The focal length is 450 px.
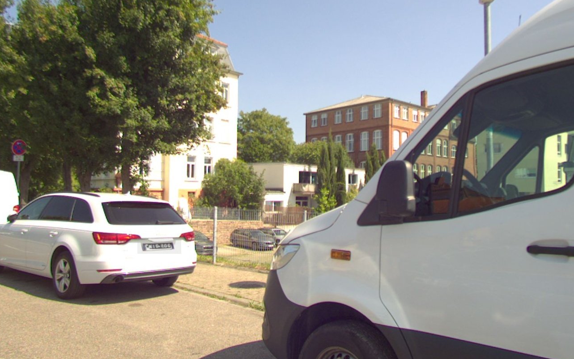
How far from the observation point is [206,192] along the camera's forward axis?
41667mm

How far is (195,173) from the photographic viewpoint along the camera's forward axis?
4126 centimetres

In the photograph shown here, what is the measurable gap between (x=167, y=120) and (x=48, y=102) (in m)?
3.77

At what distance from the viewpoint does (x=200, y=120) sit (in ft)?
48.3

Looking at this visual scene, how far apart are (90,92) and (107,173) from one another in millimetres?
2672

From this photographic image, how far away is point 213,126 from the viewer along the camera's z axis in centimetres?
1436

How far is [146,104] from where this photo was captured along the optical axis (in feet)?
43.6

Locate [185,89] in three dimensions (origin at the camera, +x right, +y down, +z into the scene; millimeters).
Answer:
(-2994, -2561, 13059)

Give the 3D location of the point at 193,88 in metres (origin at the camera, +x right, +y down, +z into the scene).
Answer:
(-2.78, -2.61, 13.15)

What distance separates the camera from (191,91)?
1328 cm

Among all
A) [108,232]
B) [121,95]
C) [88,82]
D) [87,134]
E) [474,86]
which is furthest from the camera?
[88,82]

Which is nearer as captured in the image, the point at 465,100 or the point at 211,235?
the point at 465,100

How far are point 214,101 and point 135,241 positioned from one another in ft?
28.8

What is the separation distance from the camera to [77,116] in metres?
13.2

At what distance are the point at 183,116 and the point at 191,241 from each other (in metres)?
8.21

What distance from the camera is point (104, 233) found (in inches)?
226

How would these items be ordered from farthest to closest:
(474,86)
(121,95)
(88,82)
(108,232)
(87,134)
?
1. (88,82)
2. (87,134)
3. (121,95)
4. (108,232)
5. (474,86)

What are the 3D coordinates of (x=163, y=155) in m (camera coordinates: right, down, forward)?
(-3.58, -0.69, 12.87)

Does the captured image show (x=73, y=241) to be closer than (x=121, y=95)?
Yes

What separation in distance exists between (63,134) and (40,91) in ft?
4.58

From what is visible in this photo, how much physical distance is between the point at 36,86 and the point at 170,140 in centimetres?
410

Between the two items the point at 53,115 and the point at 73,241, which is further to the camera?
the point at 53,115

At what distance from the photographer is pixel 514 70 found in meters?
2.22
